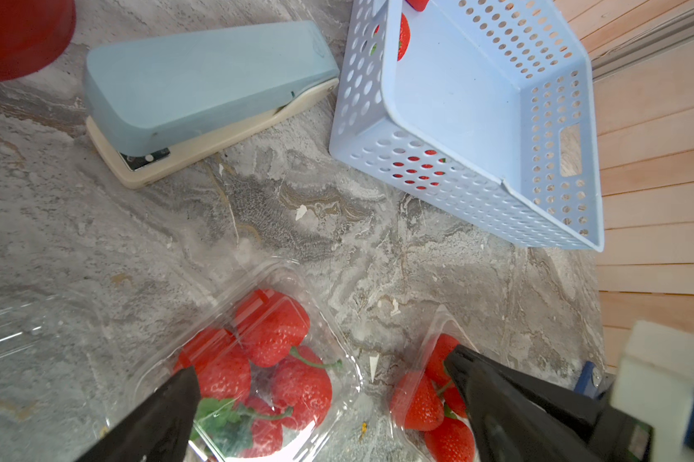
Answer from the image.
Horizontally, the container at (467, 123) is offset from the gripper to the right.
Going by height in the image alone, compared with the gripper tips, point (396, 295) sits higher.
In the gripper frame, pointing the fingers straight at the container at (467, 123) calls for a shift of 0.16 m to the right and 0.03 m up.
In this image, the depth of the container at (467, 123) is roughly 0.34 m.
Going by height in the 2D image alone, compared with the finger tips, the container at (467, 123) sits higher.
